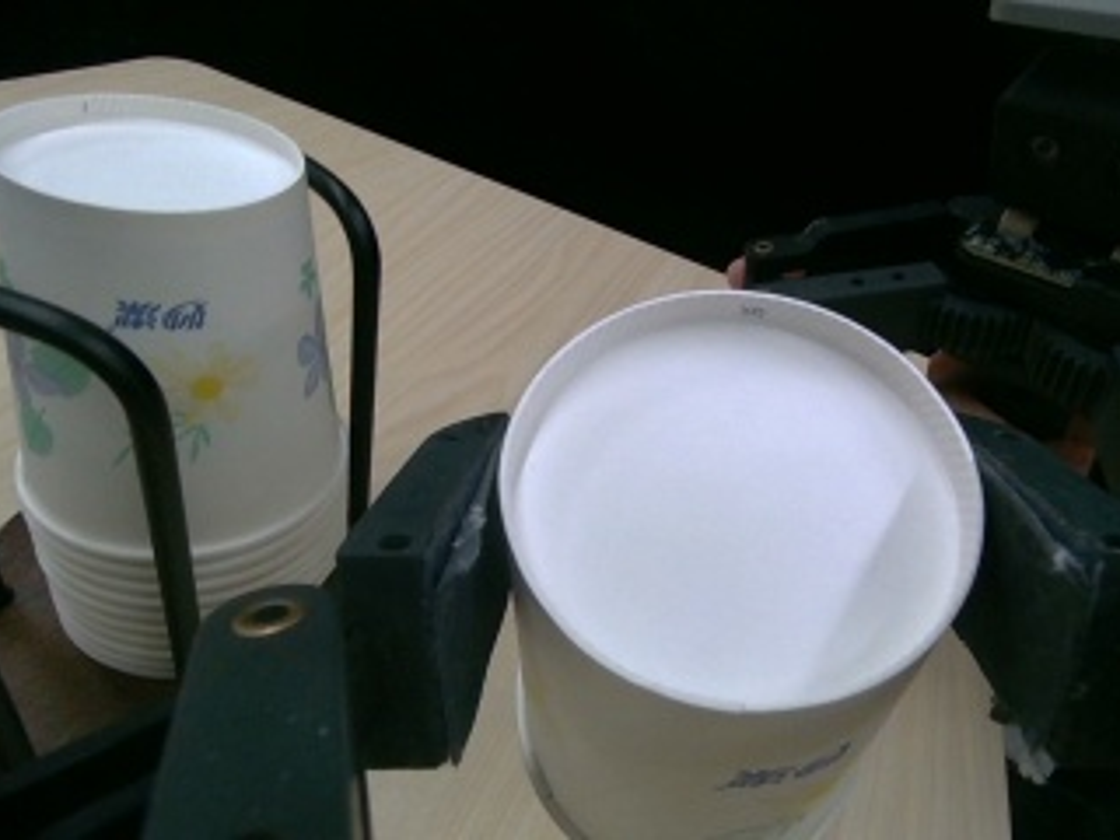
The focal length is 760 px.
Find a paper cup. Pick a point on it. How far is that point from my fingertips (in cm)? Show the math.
Where the fingertips would meet: pixel (713, 470), depth ~ 11.4 cm
Paper cup: pixel (743, 495), depth ~ 8.5 cm
Ahead = object depth - fingertip depth = 8.5 - 11.4 = -2.9 cm
Right of the fingertips ~ 0.1 cm
Down from the fingertips ~ 0.1 cm
Straight-line distance = sqrt(ahead**2 + right**2 + down**2) = sqrt((-2.9)**2 + 0.1**2 + 0.1**2) = 2.9 cm
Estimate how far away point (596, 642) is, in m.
0.07
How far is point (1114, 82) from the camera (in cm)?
15.8
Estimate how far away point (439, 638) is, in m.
0.07
